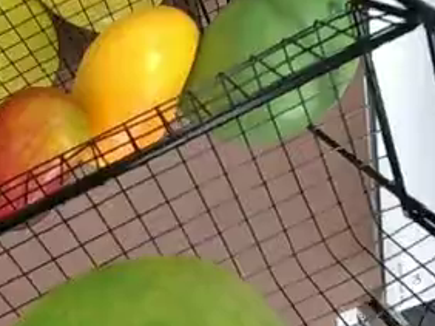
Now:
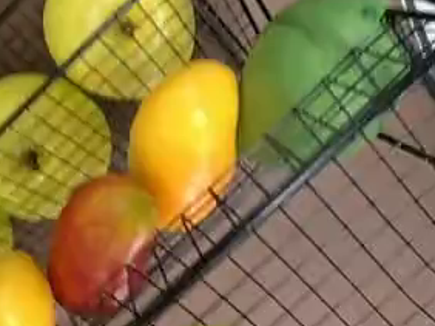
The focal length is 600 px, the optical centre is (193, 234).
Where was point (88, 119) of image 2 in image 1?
[41, 35]
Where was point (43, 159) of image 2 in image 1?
out of view
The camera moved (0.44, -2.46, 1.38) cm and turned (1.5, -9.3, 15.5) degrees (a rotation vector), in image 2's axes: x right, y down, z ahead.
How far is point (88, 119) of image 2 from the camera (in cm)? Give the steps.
Match in image 1: (41, 35)
Lens distortion: small
With the camera's turn undone = (41, 35) rotated by (-1.5, 9.3, -15.5) degrees = (98, 91)
Disparity in y = 91 - 119 = -28 px
Pixels from centre = 91 - 234 = -143 px
Depth = (focal length * move down - pixels from centre * move ahead) / disparity = (600 * (-2.46) - (-143) * 1.38) / (-28) = (-1476 - (-197.34)) / (-28) = -1278.66 / (-28) = 45.7 cm
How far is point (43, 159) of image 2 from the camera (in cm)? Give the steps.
Match in image 1: out of view, so can't triangulate
Depth by eye ≈ 44.0 cm
